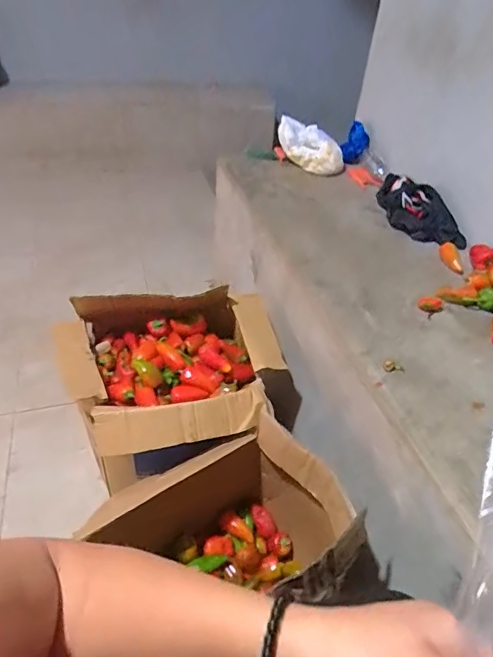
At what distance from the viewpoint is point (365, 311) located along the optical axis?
861 millimetres

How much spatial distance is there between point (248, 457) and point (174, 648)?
0.569 m

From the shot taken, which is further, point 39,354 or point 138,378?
point 39,354

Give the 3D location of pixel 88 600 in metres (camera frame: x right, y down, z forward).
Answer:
(-0.102, 0.175, 0.301)

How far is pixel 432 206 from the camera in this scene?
1076 millimetres

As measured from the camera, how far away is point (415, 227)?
1.082 metres

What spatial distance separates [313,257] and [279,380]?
27.3 centimetres

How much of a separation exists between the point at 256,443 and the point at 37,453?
608 mm

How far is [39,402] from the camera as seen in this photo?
1.261 metres

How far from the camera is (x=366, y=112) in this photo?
4.130 feet

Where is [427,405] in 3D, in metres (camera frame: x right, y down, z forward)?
(0.271, 0.115, 0.699)

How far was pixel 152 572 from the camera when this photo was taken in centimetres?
31.5

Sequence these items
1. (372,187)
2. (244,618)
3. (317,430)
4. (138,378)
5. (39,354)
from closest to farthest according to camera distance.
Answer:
(244,618)
(138,378)
(317,430)
(372,187)
(39,354)

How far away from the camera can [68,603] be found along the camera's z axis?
11.84 inches

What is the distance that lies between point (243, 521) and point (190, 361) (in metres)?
0.345

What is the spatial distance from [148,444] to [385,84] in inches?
41.11

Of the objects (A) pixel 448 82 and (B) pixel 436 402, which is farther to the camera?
(A) pixel 448 82

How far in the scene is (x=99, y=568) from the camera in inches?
12.33

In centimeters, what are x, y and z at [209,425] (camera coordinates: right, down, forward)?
(-6.7, 17.4, 84.1)

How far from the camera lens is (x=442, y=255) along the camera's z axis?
3.331 feet

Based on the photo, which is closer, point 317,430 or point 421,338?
point 421,338

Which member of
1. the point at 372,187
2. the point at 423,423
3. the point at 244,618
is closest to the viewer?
the point at 244,618

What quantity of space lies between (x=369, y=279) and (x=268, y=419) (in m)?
0.359
